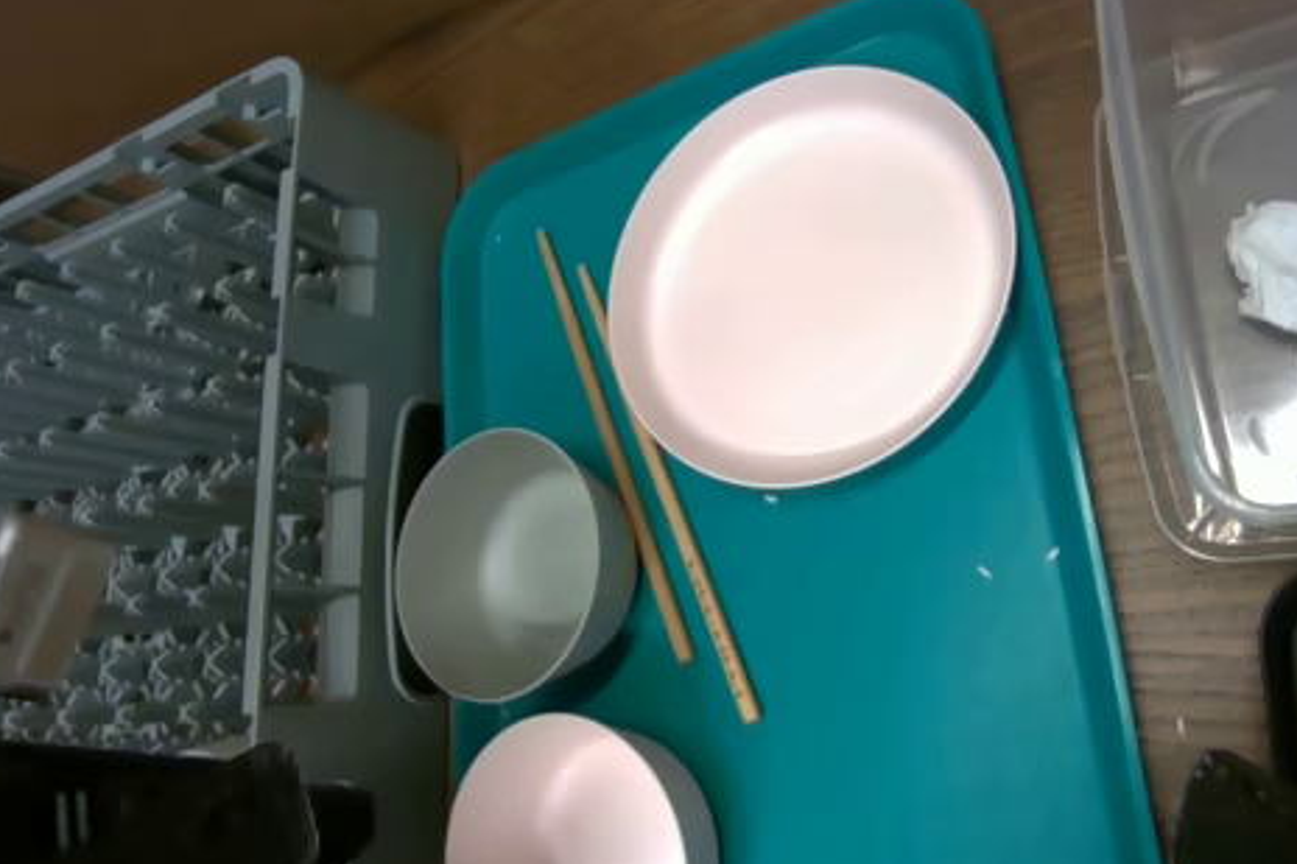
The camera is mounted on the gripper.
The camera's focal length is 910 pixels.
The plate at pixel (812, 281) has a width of 18.6 cm.
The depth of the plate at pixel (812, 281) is 39.9 cm.
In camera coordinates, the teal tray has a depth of 33.9 cm.
